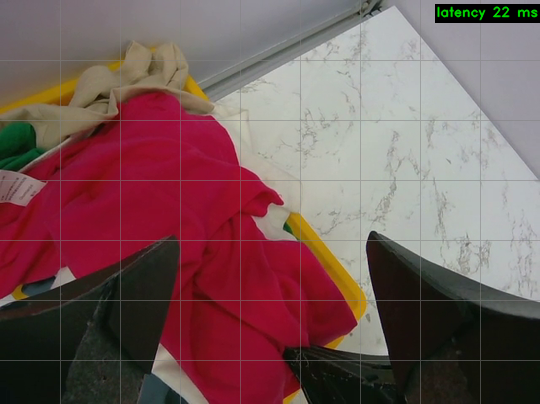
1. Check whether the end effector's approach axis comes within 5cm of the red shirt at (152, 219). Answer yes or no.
No.
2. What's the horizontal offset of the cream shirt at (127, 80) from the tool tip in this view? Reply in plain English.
Approximately 14.2cm left.
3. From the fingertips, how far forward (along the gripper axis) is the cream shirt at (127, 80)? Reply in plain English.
Estimated 21.5cm.
